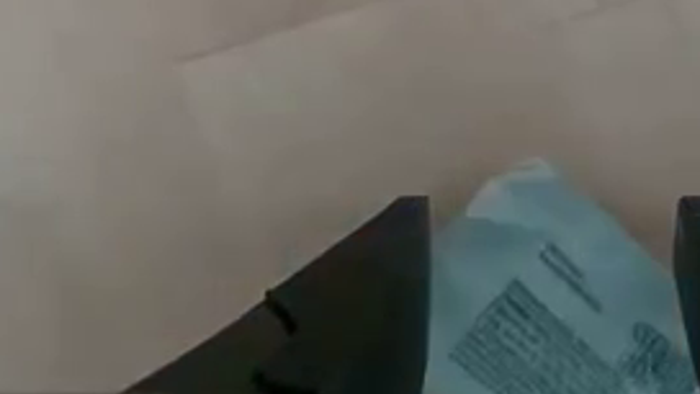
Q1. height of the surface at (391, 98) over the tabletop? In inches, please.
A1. 0.0

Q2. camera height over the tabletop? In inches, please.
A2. 4.5

